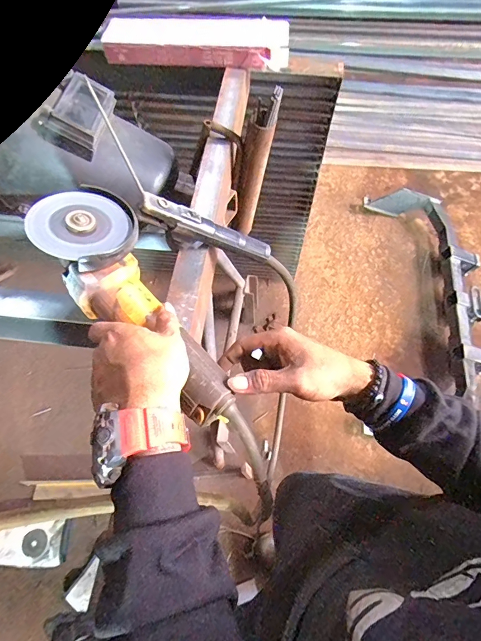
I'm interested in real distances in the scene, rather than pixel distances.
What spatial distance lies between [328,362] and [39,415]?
1419 mm

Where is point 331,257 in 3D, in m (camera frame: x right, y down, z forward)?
(0.421, -0.290, 1.741)

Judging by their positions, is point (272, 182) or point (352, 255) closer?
point (272, 182)

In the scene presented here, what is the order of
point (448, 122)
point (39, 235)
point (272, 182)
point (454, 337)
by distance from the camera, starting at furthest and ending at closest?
point (448, 122)
point (454, 337)
point (272, 182)
point (39, 235)

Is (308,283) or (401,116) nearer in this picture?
(308,283)

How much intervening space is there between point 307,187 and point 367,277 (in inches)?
29.13

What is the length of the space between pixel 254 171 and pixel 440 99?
2.181 metres

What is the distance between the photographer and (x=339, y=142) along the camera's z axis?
80.48 inches

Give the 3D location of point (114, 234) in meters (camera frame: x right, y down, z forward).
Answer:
(-0.135, -0.093, 0.405)

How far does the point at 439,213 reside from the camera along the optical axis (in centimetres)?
176.6

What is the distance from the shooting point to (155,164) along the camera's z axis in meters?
0.644

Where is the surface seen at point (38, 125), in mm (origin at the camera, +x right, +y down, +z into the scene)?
(-292, -282, 548)

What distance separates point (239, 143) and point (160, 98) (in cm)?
38.5

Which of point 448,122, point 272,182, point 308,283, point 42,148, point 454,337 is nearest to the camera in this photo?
point 42,148

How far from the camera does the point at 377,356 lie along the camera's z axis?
59.78 inches

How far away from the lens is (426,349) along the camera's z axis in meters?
1.507

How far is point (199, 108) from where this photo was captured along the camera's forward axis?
2.826 ft

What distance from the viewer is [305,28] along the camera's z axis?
7.504ft

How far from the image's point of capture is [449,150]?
6.817ft

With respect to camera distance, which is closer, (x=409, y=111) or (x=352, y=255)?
(x=352, y=255)

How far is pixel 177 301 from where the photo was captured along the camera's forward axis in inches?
18.09

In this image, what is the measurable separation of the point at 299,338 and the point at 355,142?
2043 mm

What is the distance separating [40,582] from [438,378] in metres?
1.526
